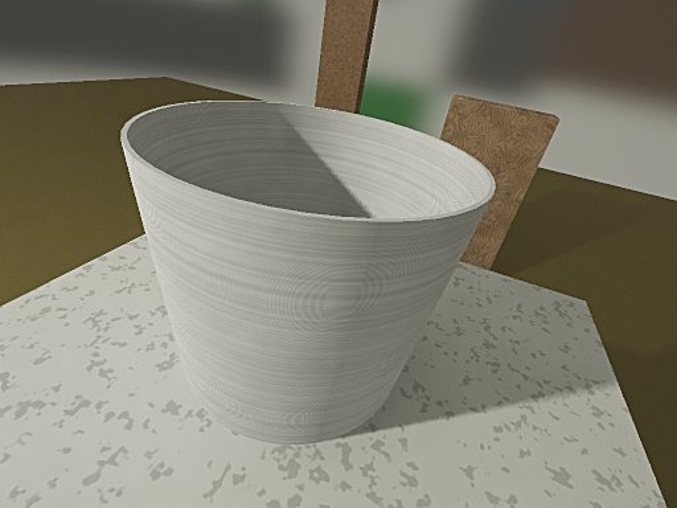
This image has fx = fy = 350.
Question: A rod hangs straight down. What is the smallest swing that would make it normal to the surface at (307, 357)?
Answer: 85 degrees

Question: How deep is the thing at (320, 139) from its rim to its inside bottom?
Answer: 7.2 inches

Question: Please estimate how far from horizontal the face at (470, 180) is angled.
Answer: 86 degrees

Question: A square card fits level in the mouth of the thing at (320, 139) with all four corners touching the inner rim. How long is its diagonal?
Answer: 8.6 inches

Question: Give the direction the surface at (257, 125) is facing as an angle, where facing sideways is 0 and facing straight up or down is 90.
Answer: 4 degrees

